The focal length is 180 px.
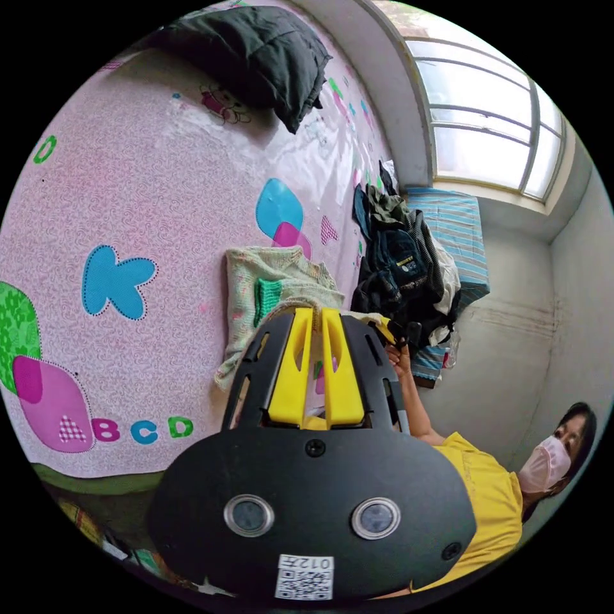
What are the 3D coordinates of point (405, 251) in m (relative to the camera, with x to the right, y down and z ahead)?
(0.545, -0.343, 0.895)

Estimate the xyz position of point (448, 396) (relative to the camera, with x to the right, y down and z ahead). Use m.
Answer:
(1.745, 1.059, 1.687)

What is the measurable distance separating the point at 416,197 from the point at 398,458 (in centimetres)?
279.0

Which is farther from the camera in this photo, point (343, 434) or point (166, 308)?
point (166, 308)

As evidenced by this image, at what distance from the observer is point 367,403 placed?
6.5 cm

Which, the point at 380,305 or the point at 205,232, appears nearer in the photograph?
the point at 205,232

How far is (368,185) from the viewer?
0.82 m

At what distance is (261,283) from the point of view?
0.30 m

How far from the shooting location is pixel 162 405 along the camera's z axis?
0.20 m

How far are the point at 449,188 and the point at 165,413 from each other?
3.21 metres

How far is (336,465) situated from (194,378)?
29.1 centimetres

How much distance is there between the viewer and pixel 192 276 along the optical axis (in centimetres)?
23.0

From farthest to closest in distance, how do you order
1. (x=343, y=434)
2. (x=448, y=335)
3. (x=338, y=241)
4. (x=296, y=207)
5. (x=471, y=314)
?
(x=471, y=314), (x=448, y=335), (x=338, y=241), (x=296, y=207), (x=343, y=434)

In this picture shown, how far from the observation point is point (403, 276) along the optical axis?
0.92 meters

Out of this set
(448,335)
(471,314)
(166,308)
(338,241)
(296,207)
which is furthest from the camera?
(471,314)

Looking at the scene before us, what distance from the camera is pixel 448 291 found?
1082mm

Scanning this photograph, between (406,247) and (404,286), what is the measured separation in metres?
0.22

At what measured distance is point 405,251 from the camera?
35.35 inches

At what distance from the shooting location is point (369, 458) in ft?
0.14

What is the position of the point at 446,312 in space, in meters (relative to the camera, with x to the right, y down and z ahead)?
(1.117, 0.003, 1.208)

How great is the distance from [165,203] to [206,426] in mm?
373

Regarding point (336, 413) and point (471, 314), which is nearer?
point (336, 413)

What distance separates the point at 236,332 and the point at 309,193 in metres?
0.41
